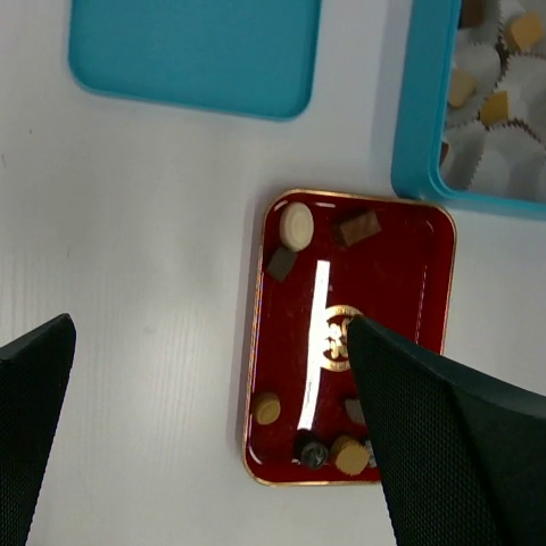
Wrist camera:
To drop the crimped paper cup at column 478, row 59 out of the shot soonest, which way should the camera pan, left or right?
left
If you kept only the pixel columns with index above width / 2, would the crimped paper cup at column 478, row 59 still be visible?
yes
